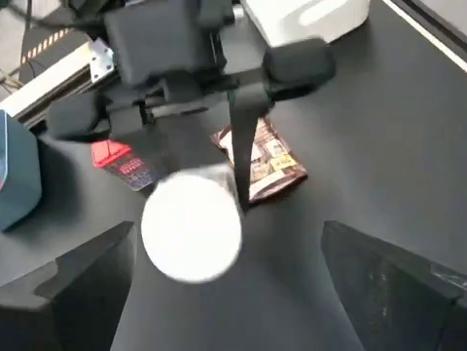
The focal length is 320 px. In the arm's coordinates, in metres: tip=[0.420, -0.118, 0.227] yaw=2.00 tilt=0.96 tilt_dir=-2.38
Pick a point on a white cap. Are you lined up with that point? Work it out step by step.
White cap: at (191, 226)
Spot straight below the gripper: (317, 312)
Gap right in the picture ≈ -0.024 m
Gap up in the picture ≈ 0.012 m
Picture right, in the arm's axes = (cos(yaw), sin(yaw)) = (cos(2.00), sin(2.00)) = (-0.416, 0.909)
Picture up, in the arm's axes = (-sin(yaw), cos(yaw)) = (-0.909, -0.416)
Move = gap right × picture right + gap up × picture up = -0.024 × (-0.416, 0.909) + 0.012 × (-0.909, -0.416) = (-0.001, -0.027) m
Goal = tip + move = (0.420, -0.118) + (-0.001, -0.027) = (0.419, -0.145) m
Distance to move = √((-0.001)² + (-0.027)²) = 0.027 m
Lined up (within 0.02 m)? 0.027 ≥ 0.02, so no
